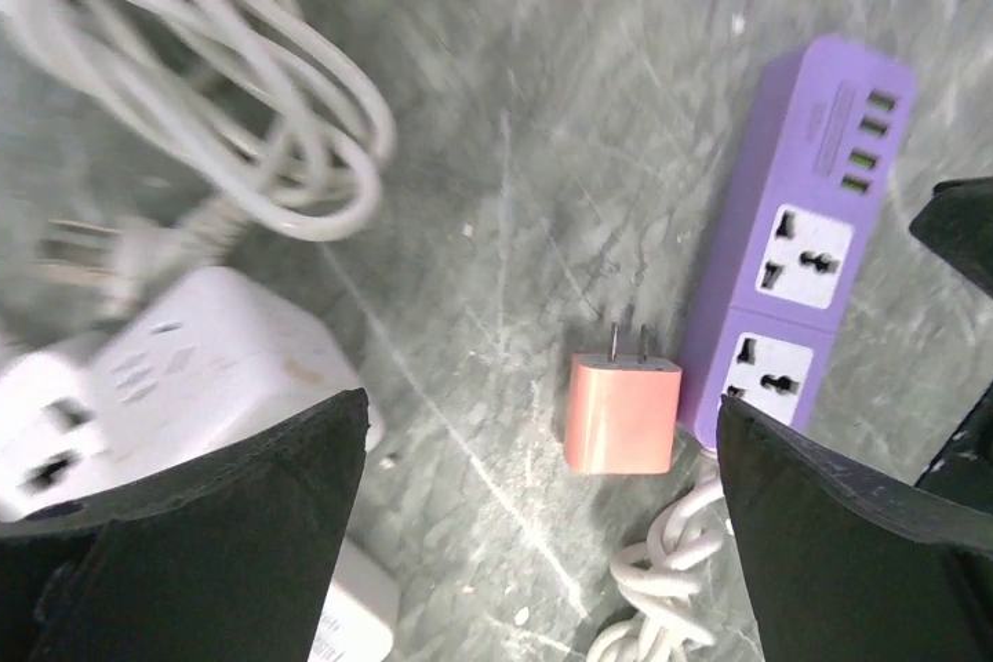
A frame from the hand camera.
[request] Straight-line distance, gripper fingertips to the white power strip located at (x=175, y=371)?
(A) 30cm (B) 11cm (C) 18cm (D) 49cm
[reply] B
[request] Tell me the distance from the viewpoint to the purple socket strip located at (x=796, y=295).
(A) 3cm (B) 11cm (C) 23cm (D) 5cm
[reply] C
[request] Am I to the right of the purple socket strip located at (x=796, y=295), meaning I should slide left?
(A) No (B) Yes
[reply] A
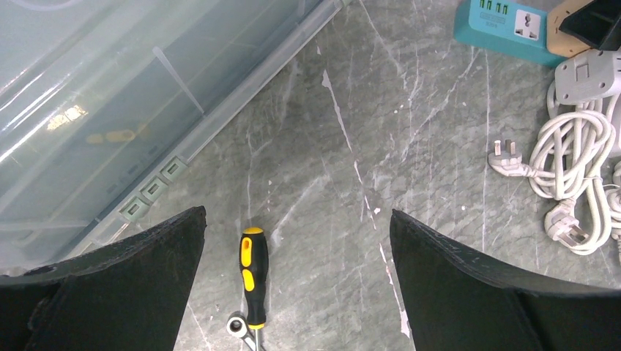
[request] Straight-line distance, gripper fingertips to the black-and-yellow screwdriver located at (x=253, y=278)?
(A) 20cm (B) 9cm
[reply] A
